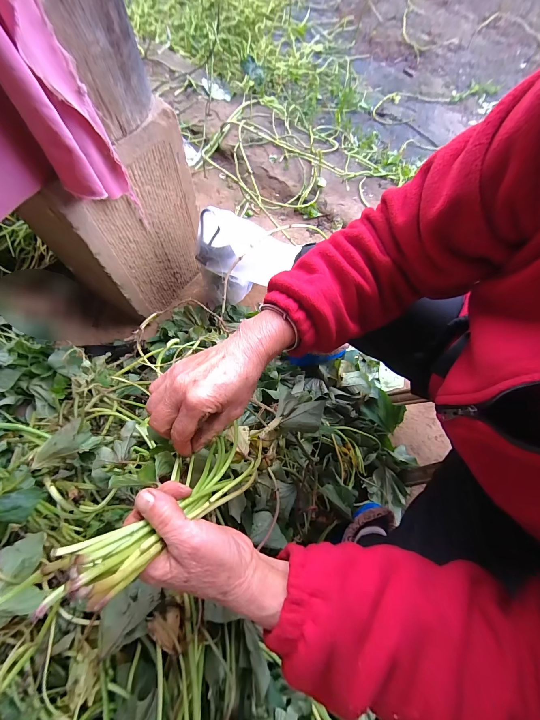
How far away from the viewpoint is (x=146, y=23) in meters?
1.626

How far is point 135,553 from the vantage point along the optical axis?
0.187 meters

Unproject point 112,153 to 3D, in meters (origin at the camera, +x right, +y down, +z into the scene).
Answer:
(-0.230, -0.302, 0.420)

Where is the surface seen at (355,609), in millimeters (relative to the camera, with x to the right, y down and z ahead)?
(59, 171, 197)

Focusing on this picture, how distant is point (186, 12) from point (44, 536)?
2.499 meters

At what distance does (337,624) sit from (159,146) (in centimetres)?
65.9

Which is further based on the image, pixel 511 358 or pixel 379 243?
pixel 379 243

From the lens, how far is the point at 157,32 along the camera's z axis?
5.094ft

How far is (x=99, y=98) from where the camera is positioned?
37.9cm

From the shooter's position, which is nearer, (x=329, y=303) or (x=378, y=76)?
(x=329, y=303)

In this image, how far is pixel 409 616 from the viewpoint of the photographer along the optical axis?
0.197 metres

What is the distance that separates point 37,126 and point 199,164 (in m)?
0.748

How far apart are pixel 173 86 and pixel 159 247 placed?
84.3 centimetres

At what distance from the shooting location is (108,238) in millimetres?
503

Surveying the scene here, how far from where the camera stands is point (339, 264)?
0.272m

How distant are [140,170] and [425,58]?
2.206 m

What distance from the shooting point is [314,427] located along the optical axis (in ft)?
1.466

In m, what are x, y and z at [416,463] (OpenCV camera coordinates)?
(0.338, 0.241, 0.664)

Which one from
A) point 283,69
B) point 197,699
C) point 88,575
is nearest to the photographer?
point 88,575

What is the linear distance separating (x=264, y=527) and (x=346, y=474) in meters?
0.258

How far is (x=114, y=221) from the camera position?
0.495 metres

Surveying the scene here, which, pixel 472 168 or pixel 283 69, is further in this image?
pixel 283 69

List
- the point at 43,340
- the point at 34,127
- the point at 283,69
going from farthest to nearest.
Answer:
1. the point at 283,69
2. the point at 43,340
3. the point at 34,127
